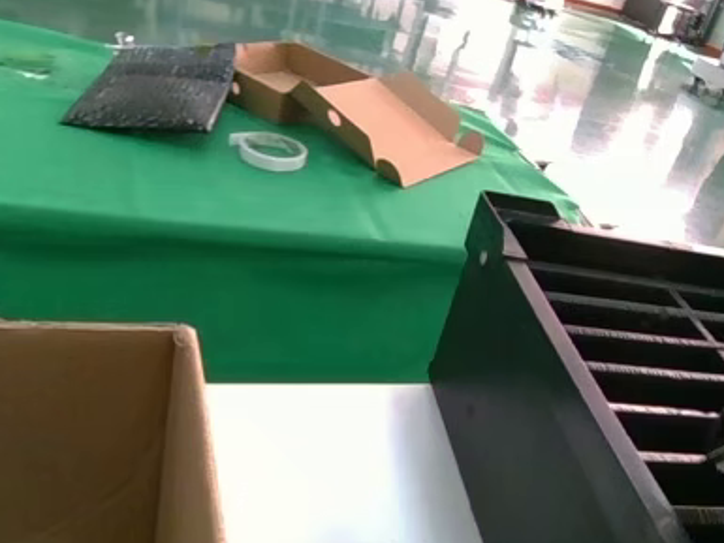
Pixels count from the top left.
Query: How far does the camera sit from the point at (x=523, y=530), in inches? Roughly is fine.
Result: 16 in
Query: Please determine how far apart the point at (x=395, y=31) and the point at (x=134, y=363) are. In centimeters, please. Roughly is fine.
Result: 552 cm
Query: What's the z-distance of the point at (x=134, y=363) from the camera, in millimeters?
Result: 321 mm
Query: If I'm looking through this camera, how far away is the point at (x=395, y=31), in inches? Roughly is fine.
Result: 218 in
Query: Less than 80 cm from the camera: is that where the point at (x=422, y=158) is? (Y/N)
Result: N
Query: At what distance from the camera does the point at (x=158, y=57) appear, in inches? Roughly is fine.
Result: 44 in
